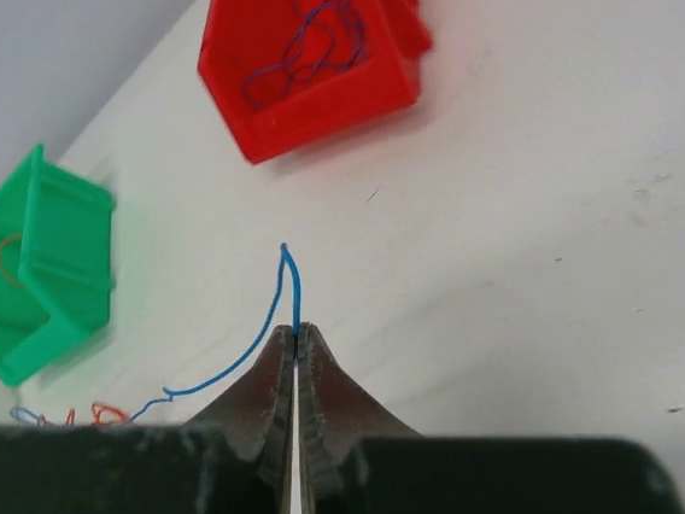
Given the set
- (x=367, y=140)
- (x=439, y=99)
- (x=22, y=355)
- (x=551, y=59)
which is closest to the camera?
(x=551, y=59)

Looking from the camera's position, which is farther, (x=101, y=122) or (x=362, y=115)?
(x=101, y=122)

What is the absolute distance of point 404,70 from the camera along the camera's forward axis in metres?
0.272

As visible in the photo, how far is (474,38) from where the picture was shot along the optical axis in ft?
0.991

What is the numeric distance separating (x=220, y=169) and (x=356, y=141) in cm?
13.0

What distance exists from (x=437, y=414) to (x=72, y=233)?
0.346 metres

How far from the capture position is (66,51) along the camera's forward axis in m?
0.547

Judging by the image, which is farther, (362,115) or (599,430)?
(362,115)

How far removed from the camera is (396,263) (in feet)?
0.919

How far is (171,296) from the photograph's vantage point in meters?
0.387

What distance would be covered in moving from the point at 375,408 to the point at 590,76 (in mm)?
227

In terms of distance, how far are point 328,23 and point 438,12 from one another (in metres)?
0.089

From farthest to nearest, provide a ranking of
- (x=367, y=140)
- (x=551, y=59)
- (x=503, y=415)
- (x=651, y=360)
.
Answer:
(x=367, y=140) > (x=551, y=59) > (x=503, y=415) > (x=651, y=360)

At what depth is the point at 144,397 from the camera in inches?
14.46

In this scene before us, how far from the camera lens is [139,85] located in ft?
1.799

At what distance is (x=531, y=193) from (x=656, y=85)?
2.59 inches

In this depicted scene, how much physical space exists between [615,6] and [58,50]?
1.738 ft

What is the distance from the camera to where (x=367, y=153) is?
31.9 cm

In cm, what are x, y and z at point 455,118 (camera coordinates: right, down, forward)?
(6.0, -7.5, 29.0)

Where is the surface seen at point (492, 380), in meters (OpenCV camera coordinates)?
(0.065, 0.054, 0.230)

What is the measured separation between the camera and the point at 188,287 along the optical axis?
0.379m

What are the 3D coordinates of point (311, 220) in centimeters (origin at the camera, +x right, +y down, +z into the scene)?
(-2.0, -2.3, 32.8)

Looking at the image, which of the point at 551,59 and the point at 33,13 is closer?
the point at 551,59
